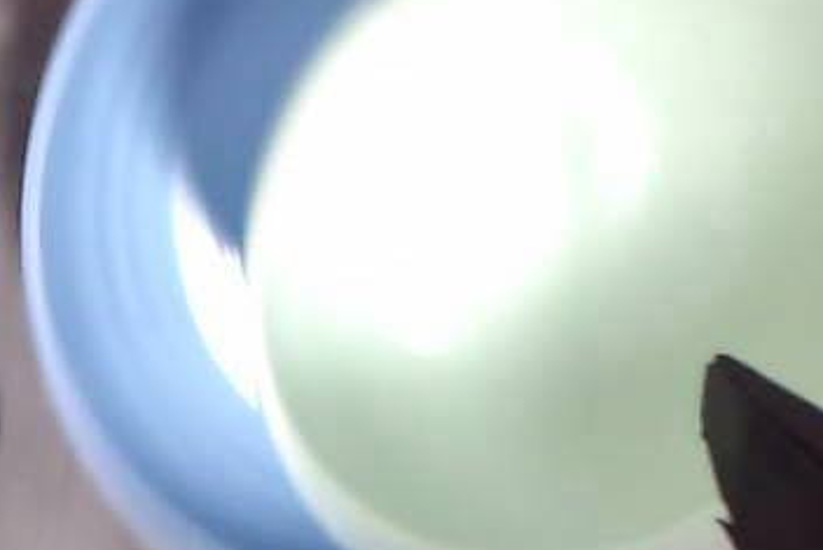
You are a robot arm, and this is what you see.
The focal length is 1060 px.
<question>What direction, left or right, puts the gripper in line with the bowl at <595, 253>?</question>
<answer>Right.</answer>
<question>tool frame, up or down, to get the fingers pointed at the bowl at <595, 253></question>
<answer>Down.</answer>
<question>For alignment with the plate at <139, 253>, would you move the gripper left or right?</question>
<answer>Left.</answer>
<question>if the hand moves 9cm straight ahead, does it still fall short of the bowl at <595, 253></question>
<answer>Yes.</answer>
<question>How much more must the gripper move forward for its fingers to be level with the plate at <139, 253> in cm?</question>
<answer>Approx. 9.0cm.</answer>
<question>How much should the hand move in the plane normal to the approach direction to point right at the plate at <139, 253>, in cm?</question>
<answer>Left: 4.5cm, down: 2.8cm.</answer>
